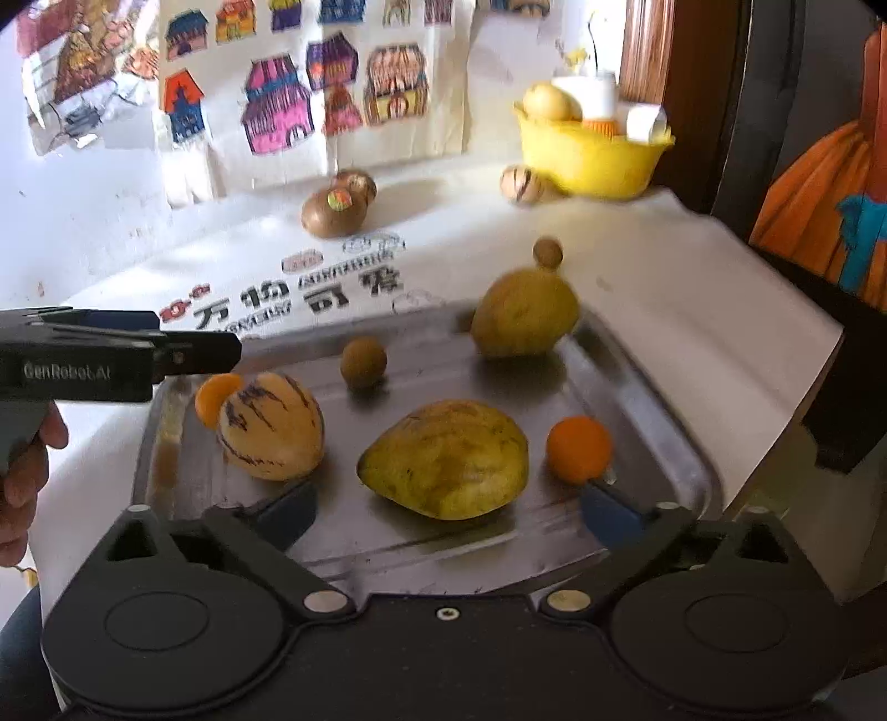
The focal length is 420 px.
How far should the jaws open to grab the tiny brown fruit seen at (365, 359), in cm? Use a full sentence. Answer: For the tiny brown fruit seen at (365, 359), the width is 2.7cm.
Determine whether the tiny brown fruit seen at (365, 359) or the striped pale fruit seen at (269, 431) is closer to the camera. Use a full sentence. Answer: Measured from the camera, the closer of the tiny brown fruit seen at (365, 359) and the striped pale fruit seen at (269, 431) is the striped pale fruit.
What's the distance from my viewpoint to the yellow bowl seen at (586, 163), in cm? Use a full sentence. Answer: The depth of the yellow bowl seen at (586, 163) is 40.2cm.
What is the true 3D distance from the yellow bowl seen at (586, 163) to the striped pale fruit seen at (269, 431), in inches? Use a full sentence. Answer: As the crow flies, the yellow bowl seen at (586, 163) to the striped pale fruit seen at (269, 431) is 16.7in.
